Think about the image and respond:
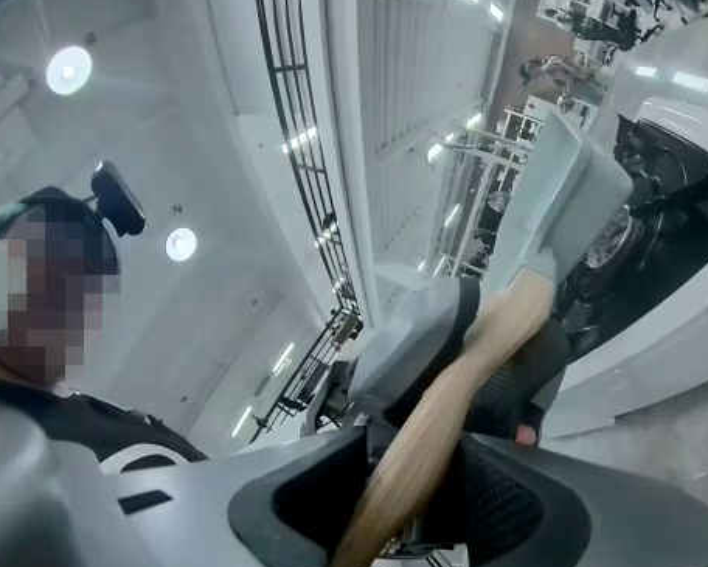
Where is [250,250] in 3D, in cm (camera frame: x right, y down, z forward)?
(-208.1, -67.3, 475.3)

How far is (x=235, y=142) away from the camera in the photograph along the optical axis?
3.490 m

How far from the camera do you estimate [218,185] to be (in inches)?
145.24

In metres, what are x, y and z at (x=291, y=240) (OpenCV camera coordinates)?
(-1.308, -0.904, 4.965)

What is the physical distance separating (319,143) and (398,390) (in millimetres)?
3099

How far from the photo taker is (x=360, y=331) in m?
4.984

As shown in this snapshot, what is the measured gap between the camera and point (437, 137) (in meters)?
3.642

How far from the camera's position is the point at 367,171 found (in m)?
2.454

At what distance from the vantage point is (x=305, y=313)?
251.25 inches

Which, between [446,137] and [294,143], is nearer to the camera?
[294,143]

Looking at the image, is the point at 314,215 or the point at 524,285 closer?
the point at 524,285

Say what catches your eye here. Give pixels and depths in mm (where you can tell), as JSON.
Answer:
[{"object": "pan", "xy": [569, 196]}, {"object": "handle", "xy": [426, 429], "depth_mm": 70}]

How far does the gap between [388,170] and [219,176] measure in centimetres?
272.0

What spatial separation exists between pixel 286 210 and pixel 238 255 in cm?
127.4

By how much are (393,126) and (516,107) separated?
379.3 cm

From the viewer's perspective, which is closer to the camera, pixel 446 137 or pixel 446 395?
pixel 446 395

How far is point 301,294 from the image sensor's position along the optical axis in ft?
19.949

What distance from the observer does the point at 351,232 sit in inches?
124.33
